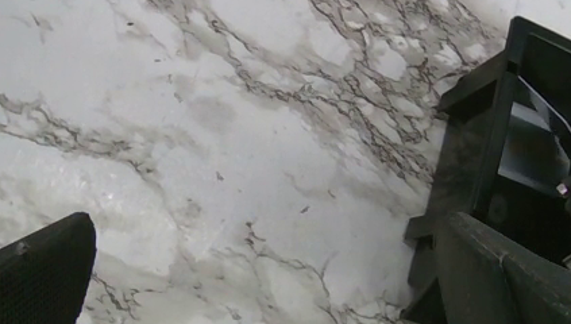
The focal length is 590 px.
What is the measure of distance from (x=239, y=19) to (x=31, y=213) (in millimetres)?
171

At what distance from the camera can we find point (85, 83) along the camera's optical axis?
0.342 metres

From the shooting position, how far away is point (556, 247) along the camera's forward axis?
39.4cm

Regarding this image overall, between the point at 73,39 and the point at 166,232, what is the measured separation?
0.127 metres

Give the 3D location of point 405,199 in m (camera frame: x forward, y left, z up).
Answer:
(0.377, -0.077, -0.024)

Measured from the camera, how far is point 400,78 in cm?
39.4

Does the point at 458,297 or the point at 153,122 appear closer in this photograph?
the point at 458,297

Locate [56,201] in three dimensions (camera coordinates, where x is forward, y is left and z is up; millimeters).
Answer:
(325, 127, -22)

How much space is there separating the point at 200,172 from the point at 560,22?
11.68 inches

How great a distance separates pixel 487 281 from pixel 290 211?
247 millimetres

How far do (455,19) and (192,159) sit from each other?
0.214 metres

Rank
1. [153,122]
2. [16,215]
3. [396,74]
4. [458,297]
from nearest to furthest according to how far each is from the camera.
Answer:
[458,297] → [16,215] → [153,122] → [396,74]

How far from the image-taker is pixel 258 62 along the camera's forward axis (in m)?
0.371

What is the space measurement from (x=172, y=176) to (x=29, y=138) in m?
0.082

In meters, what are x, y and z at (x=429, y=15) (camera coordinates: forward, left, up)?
(0.410, -0.102, 0.104)

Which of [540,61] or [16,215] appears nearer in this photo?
[16,215]

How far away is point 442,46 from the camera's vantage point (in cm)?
40.8

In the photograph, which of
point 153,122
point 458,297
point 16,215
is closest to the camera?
point 458,297

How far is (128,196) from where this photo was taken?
1.101ft

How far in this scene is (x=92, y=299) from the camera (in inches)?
12.60

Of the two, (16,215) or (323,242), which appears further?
(323,242)

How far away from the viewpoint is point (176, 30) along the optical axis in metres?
0.362

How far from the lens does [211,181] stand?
1.143 ft
